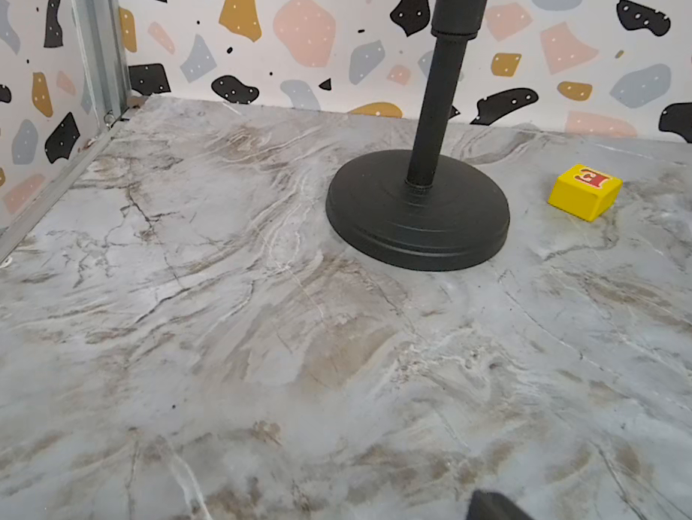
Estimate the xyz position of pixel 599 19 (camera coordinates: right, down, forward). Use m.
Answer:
(0.190, -0.179, 0.457)

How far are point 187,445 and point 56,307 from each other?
115mm

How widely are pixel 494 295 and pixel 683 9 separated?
11.61 inches

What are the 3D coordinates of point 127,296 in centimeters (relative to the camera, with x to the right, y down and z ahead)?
(-12.6, 2.0, 27.0)

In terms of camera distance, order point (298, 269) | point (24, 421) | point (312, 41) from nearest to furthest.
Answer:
1. point (24, 421)
2. point (298, 269)
3. point (312, 41)

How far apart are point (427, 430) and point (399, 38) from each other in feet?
1.122

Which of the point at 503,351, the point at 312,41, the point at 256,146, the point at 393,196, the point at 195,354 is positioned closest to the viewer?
the point at 195,354

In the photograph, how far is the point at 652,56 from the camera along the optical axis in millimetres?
472

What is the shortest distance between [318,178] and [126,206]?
14.3cm

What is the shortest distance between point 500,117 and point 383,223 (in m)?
0.239

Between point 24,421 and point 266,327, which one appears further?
point 266,327

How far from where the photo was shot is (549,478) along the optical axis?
0.232m

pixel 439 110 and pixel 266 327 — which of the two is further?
pixel 439 110

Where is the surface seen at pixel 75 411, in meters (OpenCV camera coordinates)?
(-0.126, 0.067, 0.213)

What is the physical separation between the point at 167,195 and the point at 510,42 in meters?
0.315

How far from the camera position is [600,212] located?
37.4cm

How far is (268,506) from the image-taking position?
0.658 ft

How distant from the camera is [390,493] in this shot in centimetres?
21.4

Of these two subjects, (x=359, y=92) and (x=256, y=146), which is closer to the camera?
(x=256, y=146)

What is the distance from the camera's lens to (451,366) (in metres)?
0.268

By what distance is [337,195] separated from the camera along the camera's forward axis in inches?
13.49

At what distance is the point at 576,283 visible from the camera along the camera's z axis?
32.6cm

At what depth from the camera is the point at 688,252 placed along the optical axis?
0.358 metres
